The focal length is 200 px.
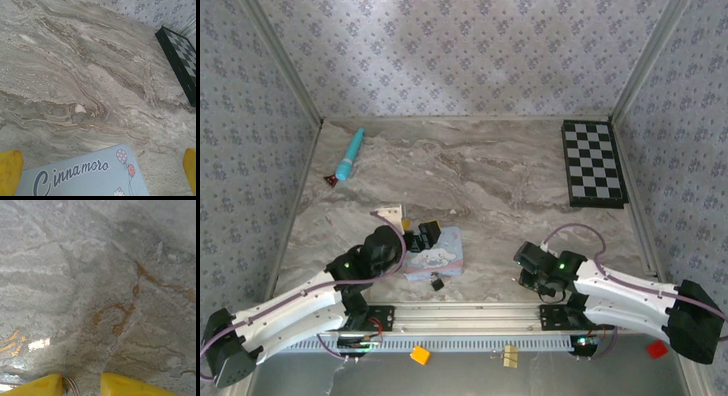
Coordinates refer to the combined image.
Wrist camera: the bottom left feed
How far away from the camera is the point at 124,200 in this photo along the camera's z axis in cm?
6.9

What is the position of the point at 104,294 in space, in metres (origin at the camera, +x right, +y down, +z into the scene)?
(0.002, -0.001, 0.079)

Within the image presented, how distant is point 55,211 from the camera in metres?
0.073

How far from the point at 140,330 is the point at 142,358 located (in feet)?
0.043

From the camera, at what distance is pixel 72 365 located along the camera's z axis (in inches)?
3.57

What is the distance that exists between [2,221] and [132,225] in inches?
1.96

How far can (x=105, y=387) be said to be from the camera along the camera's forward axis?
8.1cm

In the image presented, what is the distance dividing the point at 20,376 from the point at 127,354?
56 millimetres

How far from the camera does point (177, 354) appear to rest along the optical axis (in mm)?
82

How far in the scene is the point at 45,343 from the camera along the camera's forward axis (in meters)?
0.089

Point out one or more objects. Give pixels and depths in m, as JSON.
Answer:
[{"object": "tabletop", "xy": [84, 277], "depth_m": 0.078}]

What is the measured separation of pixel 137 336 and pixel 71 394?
0.045 meters

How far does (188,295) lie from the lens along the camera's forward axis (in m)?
0.075

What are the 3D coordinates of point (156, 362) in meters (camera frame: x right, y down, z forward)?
(0.024, 0.027, 0.084)

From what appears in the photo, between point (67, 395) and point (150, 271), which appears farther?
point (67, 395)

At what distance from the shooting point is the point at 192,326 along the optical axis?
0.255ft

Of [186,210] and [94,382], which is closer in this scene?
[186,210]
